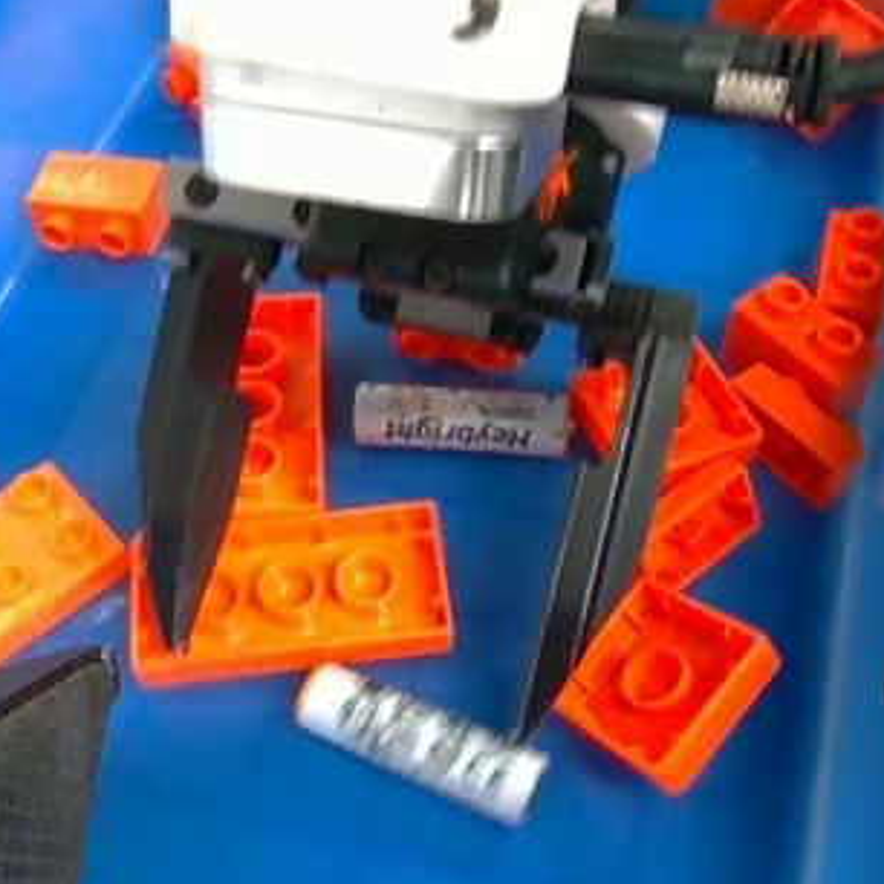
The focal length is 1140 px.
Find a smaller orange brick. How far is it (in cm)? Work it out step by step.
Pixel: (91, 200)
Opposite edges: (92, 250), (103, 158)
Size in the image = sqrt((103 - 92)^2 + (250 - 158)^2) = 93 px
Real size: about 2.2 cm
Distance from the camera = focal length * real size / size in the image = 1140 * 2.2 / 93 = 27.0 cm
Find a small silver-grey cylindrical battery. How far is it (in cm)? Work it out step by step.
Pixel: (374, 720)
Opposite edges: (301, 690), (533, 793)
Size in the image = sqrt((533 - 301)^2 + (793 - 690)^2) = 254 px
Real size: about 4.5 cm
Distance from the camera = focal length * real size / size in the image = 1140 * 4.5 / 254 = 20.2 cm
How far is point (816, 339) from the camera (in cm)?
23.1
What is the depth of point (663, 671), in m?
0.20
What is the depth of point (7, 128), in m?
0.26
